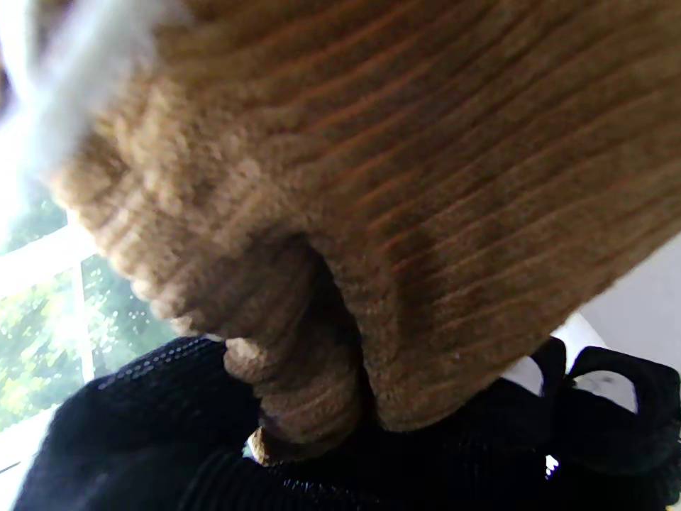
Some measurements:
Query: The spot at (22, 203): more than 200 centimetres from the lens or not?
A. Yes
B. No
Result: B
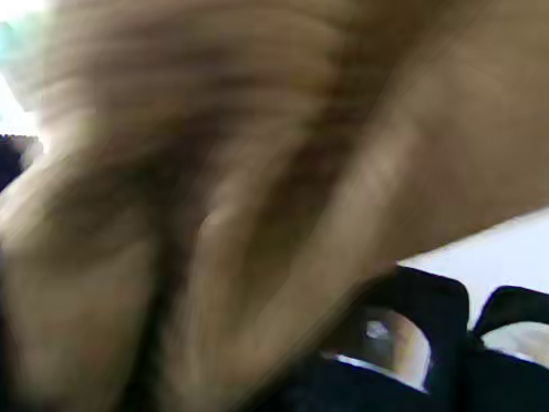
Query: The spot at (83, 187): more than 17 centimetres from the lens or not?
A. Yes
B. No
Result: B
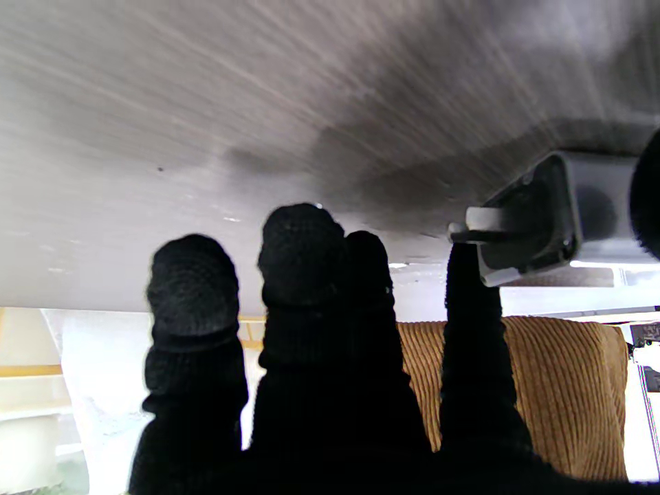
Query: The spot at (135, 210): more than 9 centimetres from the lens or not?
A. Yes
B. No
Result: A
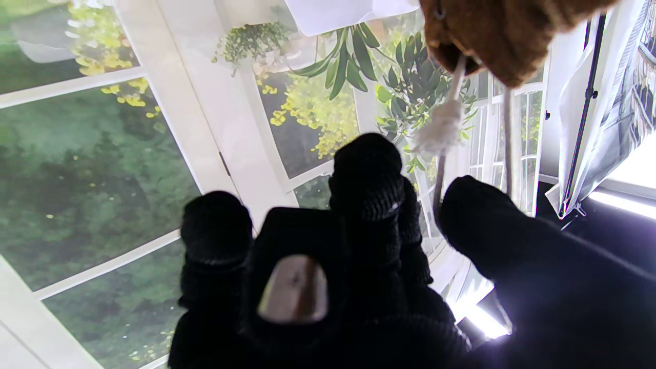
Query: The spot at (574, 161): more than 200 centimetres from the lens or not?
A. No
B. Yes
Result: A
